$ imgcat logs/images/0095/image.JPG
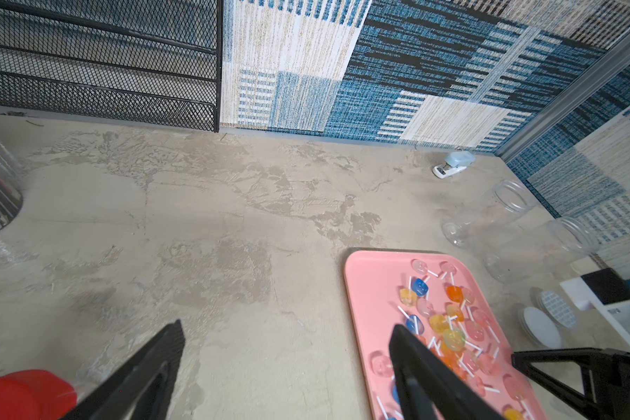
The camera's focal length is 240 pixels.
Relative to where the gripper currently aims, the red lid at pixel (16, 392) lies 15.3 cm to the left and 6.2 cm down.
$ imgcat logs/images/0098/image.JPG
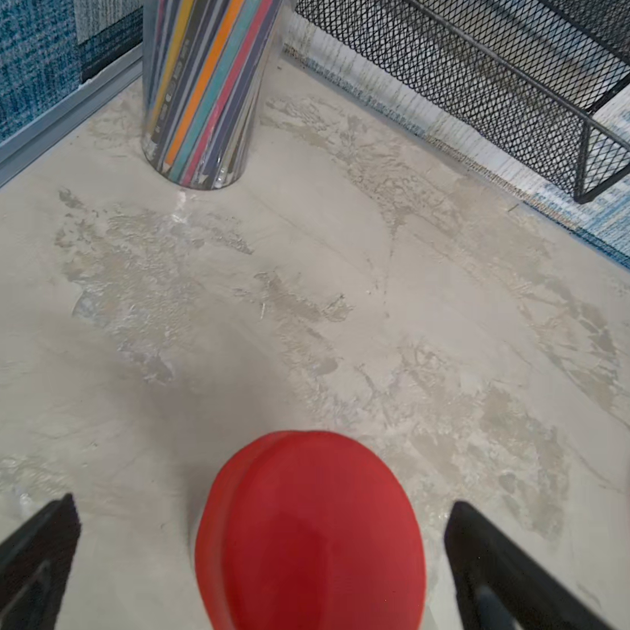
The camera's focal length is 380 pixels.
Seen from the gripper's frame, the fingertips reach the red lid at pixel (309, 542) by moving 1.3 cm to the right, 1.7 cm down and 0.6 cm forward.
